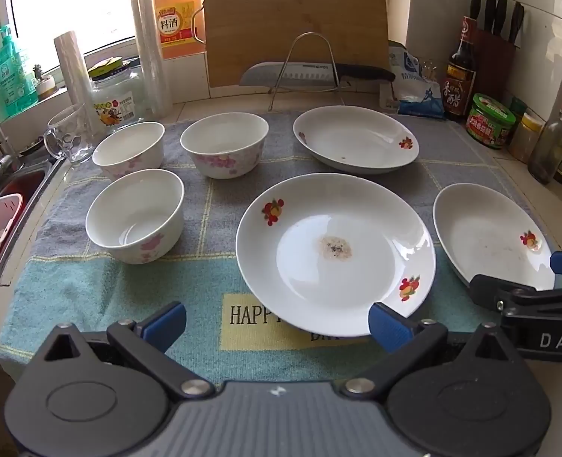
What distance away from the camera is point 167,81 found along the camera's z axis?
0.47 meters

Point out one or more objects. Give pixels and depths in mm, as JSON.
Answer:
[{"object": "stained white round plate", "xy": [336, 254], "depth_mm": 263}, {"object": "checked towel", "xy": [213, 207], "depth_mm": 316}]

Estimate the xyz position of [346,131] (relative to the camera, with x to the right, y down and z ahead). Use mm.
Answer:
(105, -155, 419)

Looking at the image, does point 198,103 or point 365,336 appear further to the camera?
point 198,103

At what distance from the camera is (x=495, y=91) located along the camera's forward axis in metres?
0.43

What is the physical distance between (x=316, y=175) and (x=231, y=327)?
180mm

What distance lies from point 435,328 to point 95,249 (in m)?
0.33

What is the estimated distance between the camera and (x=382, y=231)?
27.7 centimetres

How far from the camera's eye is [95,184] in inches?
14.12

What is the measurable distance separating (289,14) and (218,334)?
1.701 feet

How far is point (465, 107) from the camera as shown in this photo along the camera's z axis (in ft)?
1.54

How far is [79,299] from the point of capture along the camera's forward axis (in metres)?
0.23

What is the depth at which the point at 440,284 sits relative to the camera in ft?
0.79

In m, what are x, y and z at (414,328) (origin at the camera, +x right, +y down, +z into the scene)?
(0.050, 0.037, 0.091)

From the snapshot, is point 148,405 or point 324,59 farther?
point 324,59

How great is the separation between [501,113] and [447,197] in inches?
12.91

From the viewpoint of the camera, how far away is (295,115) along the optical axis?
46.6cm

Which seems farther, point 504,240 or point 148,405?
point 504,240
